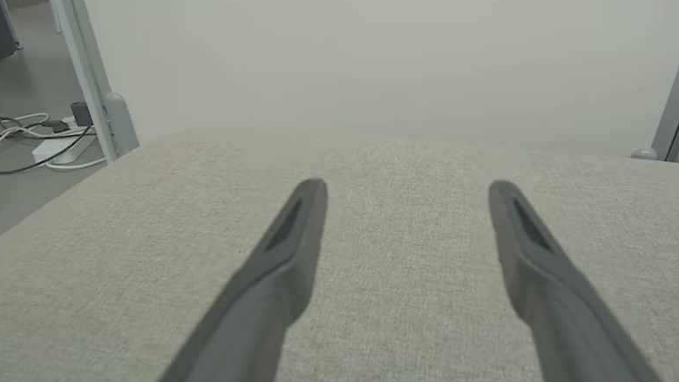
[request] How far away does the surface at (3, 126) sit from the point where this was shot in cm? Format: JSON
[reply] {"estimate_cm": 137}
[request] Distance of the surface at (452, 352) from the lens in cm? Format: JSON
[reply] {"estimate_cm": 21}
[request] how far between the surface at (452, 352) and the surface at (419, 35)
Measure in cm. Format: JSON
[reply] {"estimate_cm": 54}
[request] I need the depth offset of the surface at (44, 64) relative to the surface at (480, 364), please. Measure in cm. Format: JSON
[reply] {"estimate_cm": 165}
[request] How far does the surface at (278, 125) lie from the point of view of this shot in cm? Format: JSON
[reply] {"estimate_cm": 82}
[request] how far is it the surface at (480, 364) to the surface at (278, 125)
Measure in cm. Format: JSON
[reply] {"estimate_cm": 67}
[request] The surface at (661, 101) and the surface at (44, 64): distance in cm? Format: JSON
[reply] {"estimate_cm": 211}
